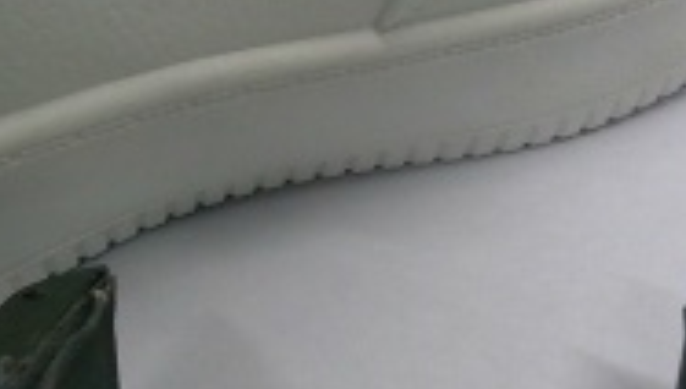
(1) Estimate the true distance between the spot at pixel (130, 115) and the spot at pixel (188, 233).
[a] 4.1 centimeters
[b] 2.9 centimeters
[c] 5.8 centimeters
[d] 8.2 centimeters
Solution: b
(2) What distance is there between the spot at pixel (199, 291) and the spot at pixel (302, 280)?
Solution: 1.5 centimeters.
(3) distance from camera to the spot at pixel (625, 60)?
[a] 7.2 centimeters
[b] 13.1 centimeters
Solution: b
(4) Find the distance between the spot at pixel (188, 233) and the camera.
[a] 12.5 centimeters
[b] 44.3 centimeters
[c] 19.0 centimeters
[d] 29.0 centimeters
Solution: a
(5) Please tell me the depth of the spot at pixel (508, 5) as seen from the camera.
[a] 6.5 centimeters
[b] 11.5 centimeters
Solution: b
